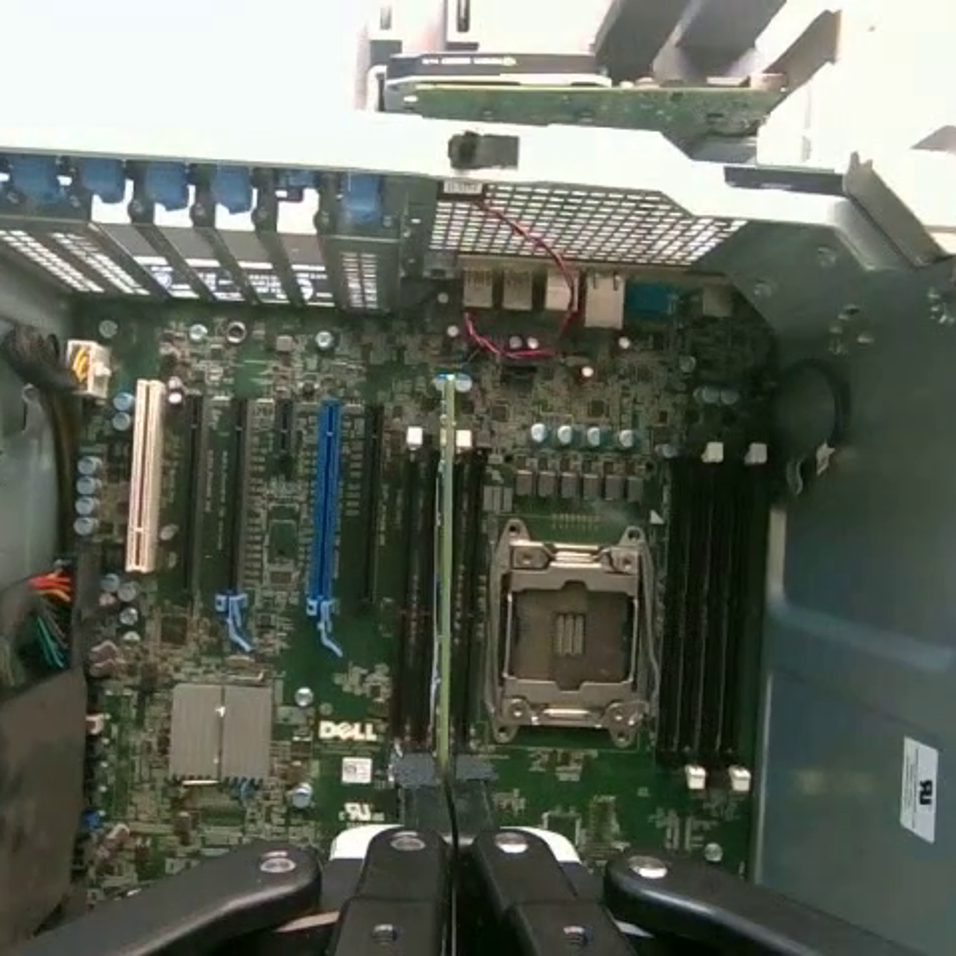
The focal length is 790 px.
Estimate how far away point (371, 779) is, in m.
0.361
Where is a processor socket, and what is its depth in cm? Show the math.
Location: (566, 602)
Endpoints: (567, 725), (570, 543)
Size in pixels = sqrt((570 - 567)^2 + (725 - 543)^2) = 182 px
True size ≈ 8.3 cm
Distance from the camera = focal length * true size / size in pixels = 790 * 8.3 / 182 = 36.0 cm
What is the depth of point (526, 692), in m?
0.359
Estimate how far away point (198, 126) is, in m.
0.213
